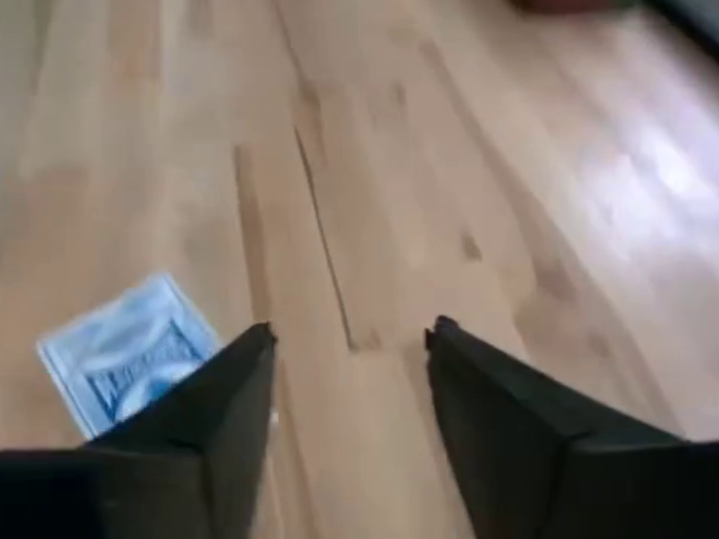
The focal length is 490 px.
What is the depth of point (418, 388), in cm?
22.9
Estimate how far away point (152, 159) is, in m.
0.31
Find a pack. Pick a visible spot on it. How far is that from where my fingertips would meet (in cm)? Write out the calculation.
Where the fingertips would meet: pixel (359, 348), depth ~ 10.9 cm
Pack: pixel (129, 357), depth ~ 21.1 cm
Ahead = object depth - fingertip depth = 21.1 - 10.9 = 10.2 cm
Right of the fingertips ~ -8.9 cm
Down from the fingertips ~ 2.1 cm
Total distance = sqrt(ahead**2 + right**2 + down**2) = sqrt(10.2**2 + (-8.9)**2 + 2.1**2) = 13.7 cm
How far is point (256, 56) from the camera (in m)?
0.38
